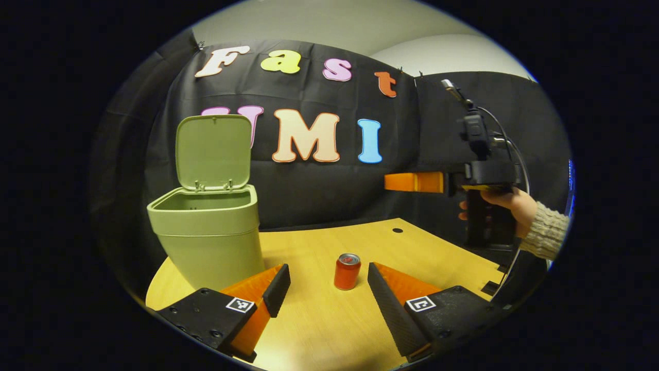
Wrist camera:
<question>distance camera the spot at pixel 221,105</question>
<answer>54.9 cm</answer>
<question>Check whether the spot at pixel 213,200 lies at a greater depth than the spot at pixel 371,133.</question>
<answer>no</answer>
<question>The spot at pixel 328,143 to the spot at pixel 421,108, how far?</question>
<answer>74.7 cm</answer>
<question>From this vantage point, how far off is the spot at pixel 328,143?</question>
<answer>78.5 cm</answer>
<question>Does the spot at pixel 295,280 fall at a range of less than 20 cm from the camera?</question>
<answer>no</answer>
